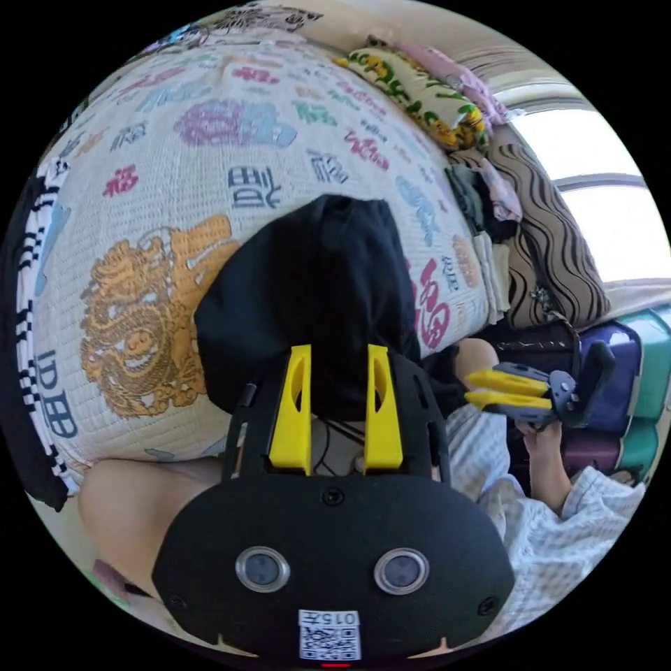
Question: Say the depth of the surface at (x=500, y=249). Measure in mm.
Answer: 709 mm.

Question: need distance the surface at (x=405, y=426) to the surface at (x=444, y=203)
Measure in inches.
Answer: Roughly 27.6 in in a straight line.

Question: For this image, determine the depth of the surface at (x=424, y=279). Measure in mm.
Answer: It's 355 mm away.

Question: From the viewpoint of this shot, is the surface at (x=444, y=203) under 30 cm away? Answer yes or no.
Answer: No

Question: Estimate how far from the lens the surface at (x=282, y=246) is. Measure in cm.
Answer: 18.1 cm from the camera.

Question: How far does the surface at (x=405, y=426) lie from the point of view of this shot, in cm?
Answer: I'd estimate 7.2 cm.

